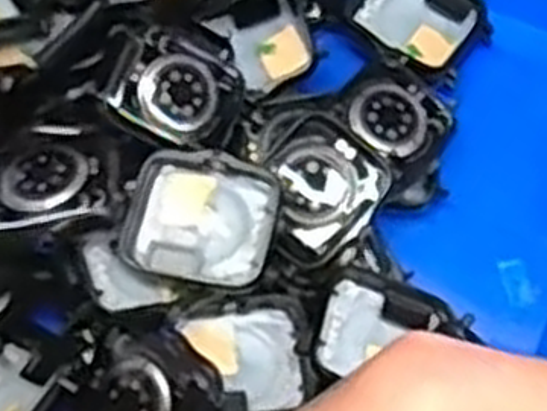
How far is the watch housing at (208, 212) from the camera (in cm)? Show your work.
Edge pixels: (129, 200), (273, 235)
Actual size ≈ 4.4 cm
Size in the image = √((273 − 129)² + (235 − 200)²) = 148 px
Focal length ≈ 1160 px
Depth = focal length × actual size / size in the image = 1160 × 4.4 / 148 = 34.5 cm
